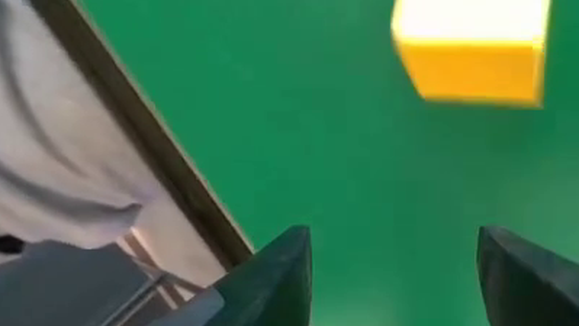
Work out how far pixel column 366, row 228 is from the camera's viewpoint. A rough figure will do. 17cm
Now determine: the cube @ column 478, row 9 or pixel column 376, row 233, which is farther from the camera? pixel column 376, row 233
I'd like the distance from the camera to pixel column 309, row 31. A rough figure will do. 15cm
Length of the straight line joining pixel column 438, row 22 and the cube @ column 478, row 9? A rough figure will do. 1cm
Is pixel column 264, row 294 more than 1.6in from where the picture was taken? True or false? true
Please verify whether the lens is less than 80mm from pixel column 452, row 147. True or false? false
